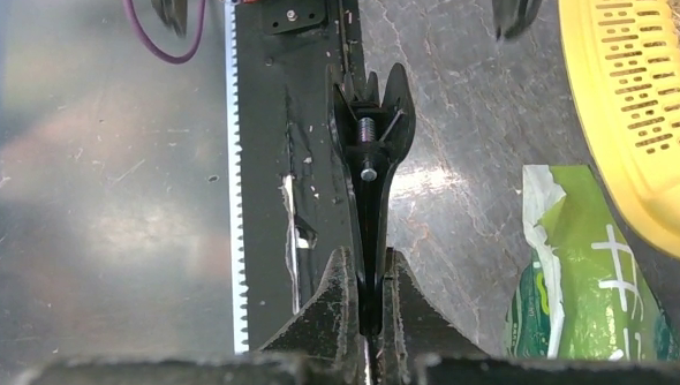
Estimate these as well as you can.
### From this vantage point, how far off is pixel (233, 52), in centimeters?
54.6 centimeters.

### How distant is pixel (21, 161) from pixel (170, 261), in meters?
0.246 meters.

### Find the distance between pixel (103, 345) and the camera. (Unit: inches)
20.2 inches.

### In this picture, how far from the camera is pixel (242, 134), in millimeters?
517 millimeters.

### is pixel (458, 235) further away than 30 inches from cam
No.

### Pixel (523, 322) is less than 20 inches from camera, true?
Yes.

